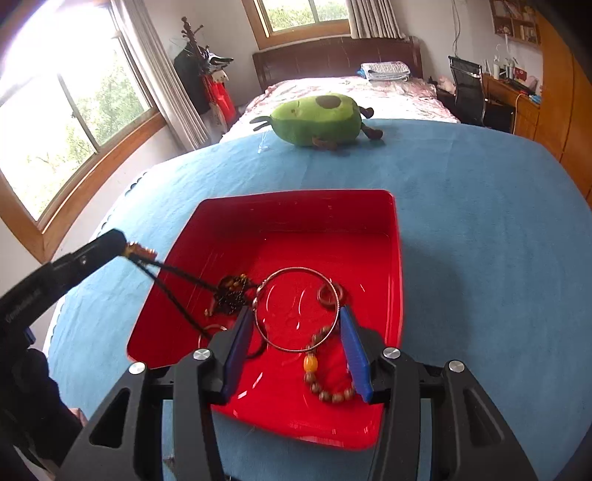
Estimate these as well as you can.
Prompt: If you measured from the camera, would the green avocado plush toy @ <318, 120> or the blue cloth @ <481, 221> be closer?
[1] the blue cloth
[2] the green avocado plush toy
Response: [1] the blue cloth

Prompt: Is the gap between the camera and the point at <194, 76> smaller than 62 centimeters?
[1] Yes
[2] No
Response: [2] No

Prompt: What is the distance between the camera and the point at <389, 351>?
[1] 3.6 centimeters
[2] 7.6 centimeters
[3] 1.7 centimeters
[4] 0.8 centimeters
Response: [2] 7.6 centimeters

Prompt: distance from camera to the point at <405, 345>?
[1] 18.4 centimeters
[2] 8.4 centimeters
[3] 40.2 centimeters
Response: [1] 18.4 centimeters

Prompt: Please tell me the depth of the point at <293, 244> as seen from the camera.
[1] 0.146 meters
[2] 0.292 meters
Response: [2] 0.292 meters

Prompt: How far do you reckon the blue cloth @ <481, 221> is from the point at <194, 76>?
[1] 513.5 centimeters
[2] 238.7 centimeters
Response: [2] 238.7 centimeters

